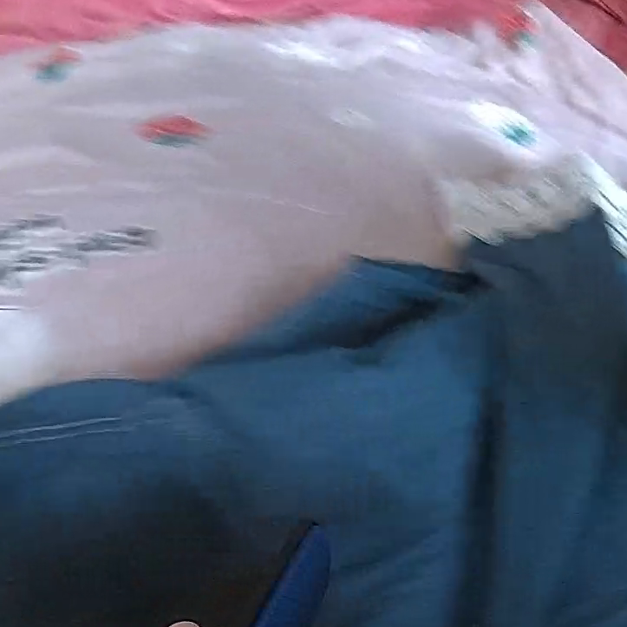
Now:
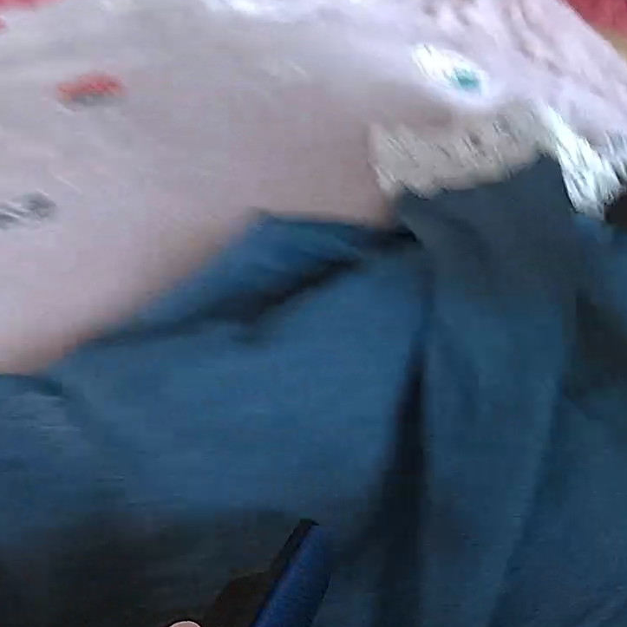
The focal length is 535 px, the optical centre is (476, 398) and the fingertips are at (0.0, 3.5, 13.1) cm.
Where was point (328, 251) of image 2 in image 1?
[411, 291]
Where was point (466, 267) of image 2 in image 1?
[530, 307]
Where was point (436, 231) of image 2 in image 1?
[503, 275]
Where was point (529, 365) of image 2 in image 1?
[586, 391]
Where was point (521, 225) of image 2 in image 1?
[575, 271]
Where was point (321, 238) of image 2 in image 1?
[403, 278]
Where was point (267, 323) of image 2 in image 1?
[368, 351]
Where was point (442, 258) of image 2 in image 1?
[510, 299]
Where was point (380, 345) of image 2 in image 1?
[461, 373]
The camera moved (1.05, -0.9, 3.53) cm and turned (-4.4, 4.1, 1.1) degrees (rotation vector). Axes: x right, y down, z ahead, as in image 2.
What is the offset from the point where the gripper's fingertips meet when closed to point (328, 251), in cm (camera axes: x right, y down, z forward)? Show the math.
In image 1: (411, 291)
Lens distortion: too large to triangulate
Depth by eye ~ 19.1 cm
Right of the camera ~ -5.6 cm
Down from the camera ~ -5.5 cm
Offset = (right, down, depth) - fingertips = (-5.6, -5.5, 19.1) - (0.0, 3.5, 13.1) = (-5.6, -9.0, 6.0) cm
If I closed now, would that point be between the fingertips? no
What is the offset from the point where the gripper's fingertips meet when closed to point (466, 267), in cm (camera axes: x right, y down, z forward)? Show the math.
In image 1: (530, 307)
Lens distortion: small
Without the rotation = (530, 307) rotated by (4.4, -4.1, -1.1) degrees = (490, 264)
Shift in x = 490 - 466 = 24 px
Pixels from centre = 490 - 476 = 14 px
Depth = (focal length * move right - pixels from centre * move ahead) / shift = (535 * 1.05 - 14 * 3.53) / 24 = (561.75 - 49.42) / 24 = 512.33 / 24 = 21.3 cm
Right of the camera ~ -0.4 cm
Down from the camera ~ -5.4 cm
Offset = (right, down, depth) - fingertips = (-0.4, -5.4, 21.3) - (0.0, 3.5, 13.1) = (-0.4, -8.9, 8.2) cm
If I closed now, would that point be between the fingertips? no
